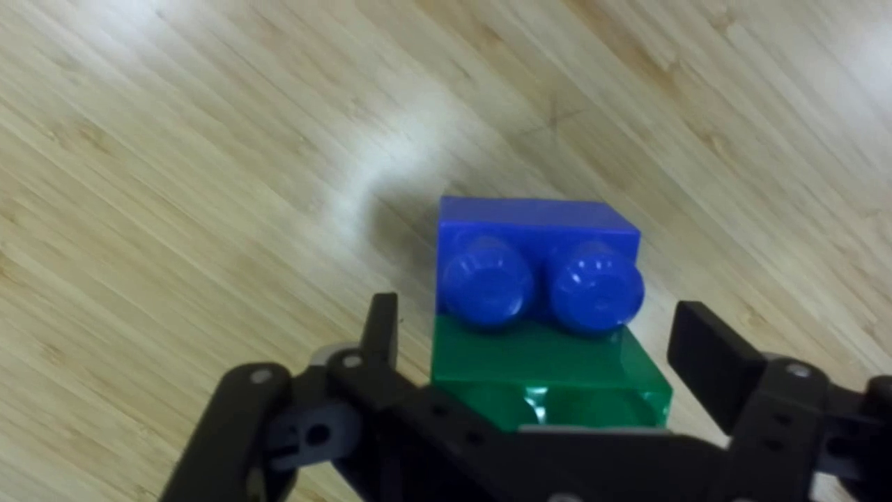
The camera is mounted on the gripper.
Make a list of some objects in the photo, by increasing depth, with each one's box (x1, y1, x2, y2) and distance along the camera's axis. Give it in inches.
green toy brick: [431, 315, 672, 431]; 5.0 in
blue toy brick: [436, 197, 644, 334]; 5.3 in

